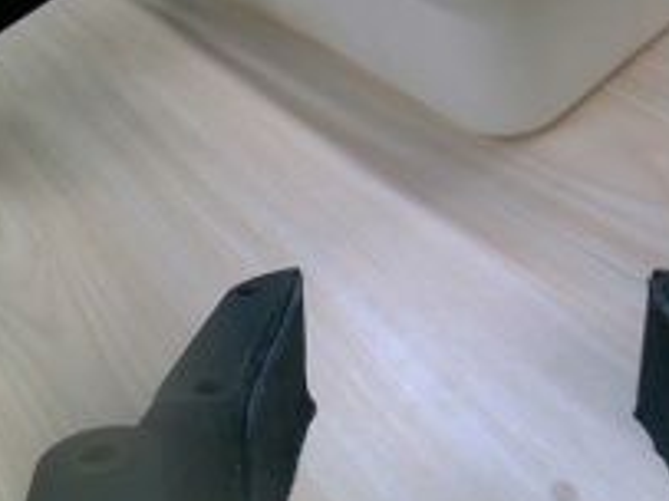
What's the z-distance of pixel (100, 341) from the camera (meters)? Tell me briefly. From the viewpoint of this photo, pixel (100, 341) is 0.251 meters away.
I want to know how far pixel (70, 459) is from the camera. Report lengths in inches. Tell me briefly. The range from the camera to pixel (70, 459) is 2.7 inches.
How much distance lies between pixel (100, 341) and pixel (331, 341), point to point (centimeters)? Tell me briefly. The actual distance between pixel (100, 341) and pixel (331, 341) is close to 8.6 centimeters.
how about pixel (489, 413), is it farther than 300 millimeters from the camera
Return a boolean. False
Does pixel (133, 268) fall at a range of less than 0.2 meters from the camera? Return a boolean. False
